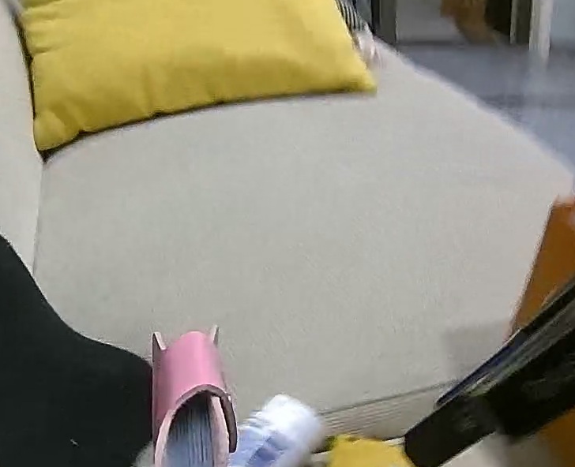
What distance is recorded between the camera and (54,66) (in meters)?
0.741

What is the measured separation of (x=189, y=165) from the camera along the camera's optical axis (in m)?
0.629

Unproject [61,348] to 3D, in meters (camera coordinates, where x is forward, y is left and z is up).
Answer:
(0.356, 0.146, -0.072)

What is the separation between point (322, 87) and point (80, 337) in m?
0.543

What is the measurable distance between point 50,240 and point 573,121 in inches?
79.54

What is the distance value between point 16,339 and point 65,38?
1.818ft

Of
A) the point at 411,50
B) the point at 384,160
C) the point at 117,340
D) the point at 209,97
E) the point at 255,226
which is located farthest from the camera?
the point at 411,50

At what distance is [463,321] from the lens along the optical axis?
41.7 cm

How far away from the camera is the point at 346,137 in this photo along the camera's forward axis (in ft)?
2.283

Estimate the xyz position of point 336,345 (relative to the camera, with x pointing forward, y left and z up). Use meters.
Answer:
(0.395, -0.034, -0.075)

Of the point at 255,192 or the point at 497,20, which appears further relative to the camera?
the point at 497,20

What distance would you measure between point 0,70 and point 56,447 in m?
0.565

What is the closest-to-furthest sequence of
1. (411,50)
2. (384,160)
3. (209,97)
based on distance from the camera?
(384,160) → (209,97) → (411,50)

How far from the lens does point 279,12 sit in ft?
2.637

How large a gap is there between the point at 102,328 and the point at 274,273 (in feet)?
0.457

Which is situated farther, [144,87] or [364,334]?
[144,87]

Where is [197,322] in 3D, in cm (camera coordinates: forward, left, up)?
(41.5, 6.4, -6.3)

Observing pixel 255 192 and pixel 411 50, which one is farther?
pixel 411 50

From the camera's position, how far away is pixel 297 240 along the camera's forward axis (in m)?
0.502

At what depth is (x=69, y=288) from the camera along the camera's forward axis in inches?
18.10

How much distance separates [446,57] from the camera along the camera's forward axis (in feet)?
8.379

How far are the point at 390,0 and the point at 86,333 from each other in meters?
2.437

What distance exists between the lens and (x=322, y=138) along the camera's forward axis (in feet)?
2.273
